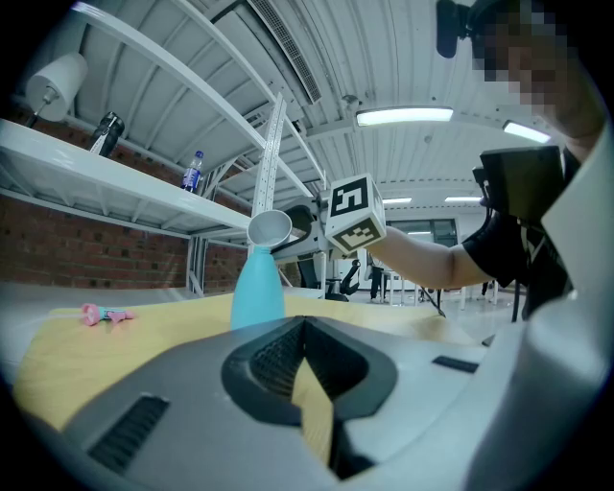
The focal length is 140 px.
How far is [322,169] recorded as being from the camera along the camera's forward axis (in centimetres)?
288.7

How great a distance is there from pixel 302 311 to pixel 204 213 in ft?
1.266

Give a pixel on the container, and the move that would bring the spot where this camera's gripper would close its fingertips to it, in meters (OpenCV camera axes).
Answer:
(256, 287), offset (-0.073, 0.001, 0.067)

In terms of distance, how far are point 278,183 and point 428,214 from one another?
566.6cm

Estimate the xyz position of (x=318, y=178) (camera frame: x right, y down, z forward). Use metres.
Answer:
(0.128, -0.767, 1.574)

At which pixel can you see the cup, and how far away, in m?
(269,227), 0.265 m

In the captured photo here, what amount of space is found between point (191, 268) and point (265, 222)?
0.850 m

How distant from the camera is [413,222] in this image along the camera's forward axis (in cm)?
462.7

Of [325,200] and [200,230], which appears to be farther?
[200,230]

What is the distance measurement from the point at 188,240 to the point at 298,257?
99.0 cm

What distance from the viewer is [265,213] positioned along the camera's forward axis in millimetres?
251

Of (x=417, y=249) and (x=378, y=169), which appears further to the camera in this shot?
(x=378, y=169)

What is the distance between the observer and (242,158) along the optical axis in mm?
1212

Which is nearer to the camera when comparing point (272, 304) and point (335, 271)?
point (272, 304)

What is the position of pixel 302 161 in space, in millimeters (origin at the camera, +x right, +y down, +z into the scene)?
(-40, -814, 1287)

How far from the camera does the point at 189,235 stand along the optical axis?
761mm

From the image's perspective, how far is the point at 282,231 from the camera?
263mm

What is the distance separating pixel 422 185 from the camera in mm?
2806

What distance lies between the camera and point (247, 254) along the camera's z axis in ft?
4.436
